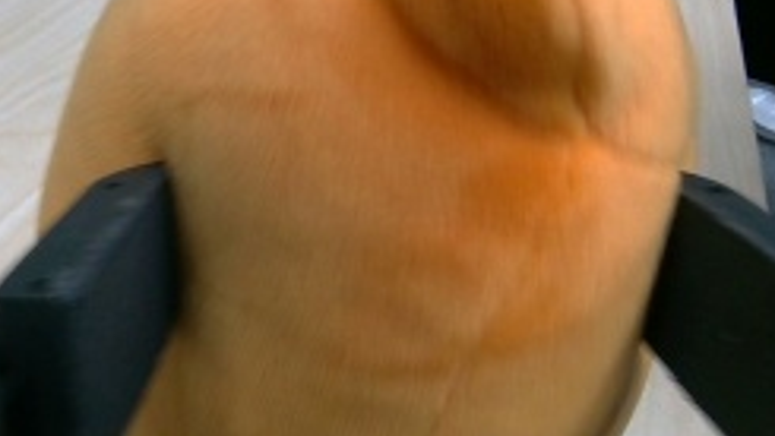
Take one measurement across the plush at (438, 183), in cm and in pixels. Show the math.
Actual span ≈ 8.4 cm
Opposite edges: (49, 183), (678, 183)
Apparent span = 678 - 49 = 629 px
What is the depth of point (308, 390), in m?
0.078
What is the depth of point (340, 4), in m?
0.077
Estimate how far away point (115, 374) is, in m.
0.070
